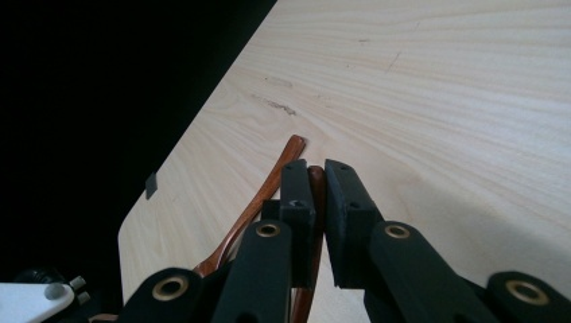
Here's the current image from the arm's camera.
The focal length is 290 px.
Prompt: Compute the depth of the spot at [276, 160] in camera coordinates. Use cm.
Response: 24.7 cm.

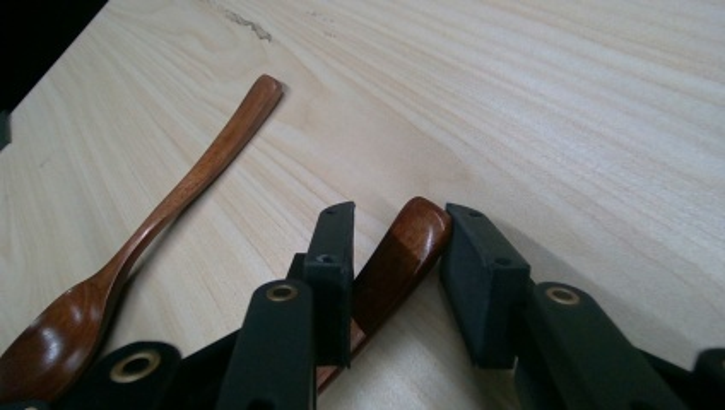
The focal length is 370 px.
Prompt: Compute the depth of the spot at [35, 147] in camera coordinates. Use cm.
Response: 25.8 cm.

